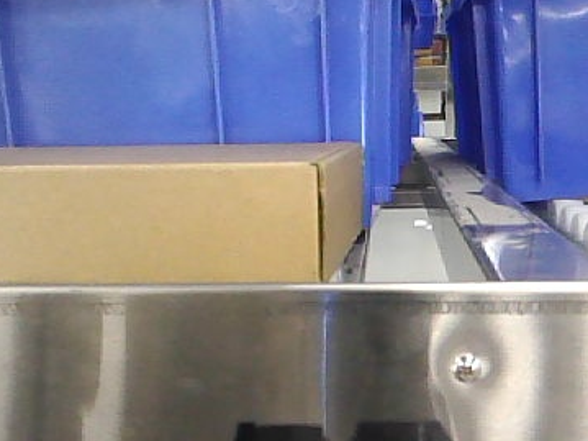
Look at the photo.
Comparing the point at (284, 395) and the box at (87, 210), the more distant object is the box at (87, 210).
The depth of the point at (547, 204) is 62.0 cm.
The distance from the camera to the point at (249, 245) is 34.3 cm.
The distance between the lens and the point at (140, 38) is 50.8 cm.
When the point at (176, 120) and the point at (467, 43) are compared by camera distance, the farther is the point at (467, 43).
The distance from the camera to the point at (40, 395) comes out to 26.2 cm.
